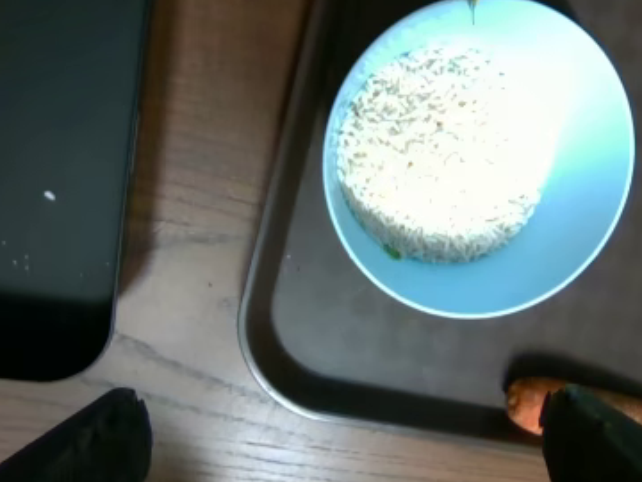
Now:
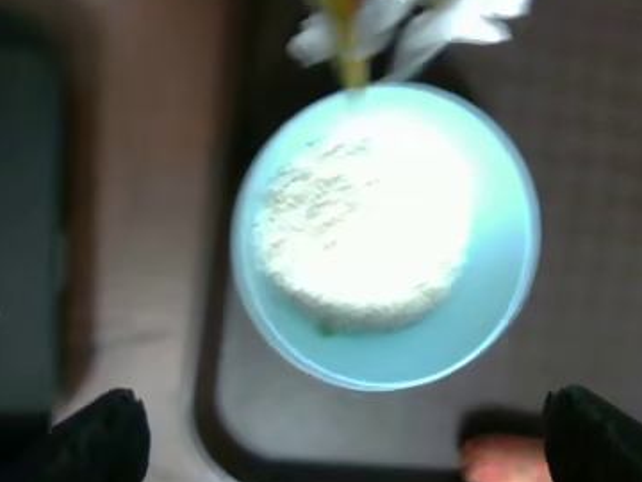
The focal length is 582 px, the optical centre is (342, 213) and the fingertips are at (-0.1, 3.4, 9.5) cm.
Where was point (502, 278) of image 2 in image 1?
[582, 222]
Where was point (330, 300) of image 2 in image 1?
[404, 221]
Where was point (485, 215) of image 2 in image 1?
[573, 153]
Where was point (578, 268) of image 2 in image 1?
out of view
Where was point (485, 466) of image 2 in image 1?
[535, 408]
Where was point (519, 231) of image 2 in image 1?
[609, 175]
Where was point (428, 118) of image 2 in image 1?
[537, 40]
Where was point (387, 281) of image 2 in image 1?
[463, 209]
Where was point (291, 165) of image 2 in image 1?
[383, 74]
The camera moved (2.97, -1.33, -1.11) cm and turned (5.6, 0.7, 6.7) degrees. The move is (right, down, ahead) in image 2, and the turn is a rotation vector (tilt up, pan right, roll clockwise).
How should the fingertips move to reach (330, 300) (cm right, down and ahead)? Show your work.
Match in image 1: (404, 221)
Lens distortion: small
Without the rotation = (404, 221) rotated by (-5.6, -0.7, -6.7) degrees = (401, 271)
Shift in x = 401 - 330 = 71 px
Pixels from centre = 401 - 342 = 59 px
Depth = (focal length · move right - pixels from centre · move ahead) / shift = (582 · 2.97 - 59 · (-1.11)) / 71 = (1728.54 - (-65.49)) / 71 = 1794.03 / 71 = 25.3 cm
Right of the camera = (x - centre x) · depth / focal length = (330 - 342) · 25.3 / 582 = -0.5 cm
Down from the camera = (y - centre y) · depth / focal length = (300 - 213) · 25.3 / 582 = 3.8 cm
Offset = (right, down, depth) - fingertips = (-0.5, 3.8, 25.3) - (-0.1, 3.4, 9.5) = (-0.4, 0.4, 15.8) cm
Between the fingers? no
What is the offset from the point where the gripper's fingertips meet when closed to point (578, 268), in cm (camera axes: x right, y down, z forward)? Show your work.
Match in image 1: out of view, so can't triangulate
Depth by eye ≈ 29.2 cm
Right of the camera = (x - centre x) · depth / focal length = (578 - 342) · 29.2 / 582 = 11.8 cm
Down from the camera = (y - centre y) · depth / focal length = (268 - 213) · 29.2 / 582 = 2.8 cm
Offset = (right, down, depth) - fingertips = (11.8, 2.8, 29.2) - (-0.1, 3.4, 9.5) = (11.9, -0.6, 19.7) cm
Between the fingers? no
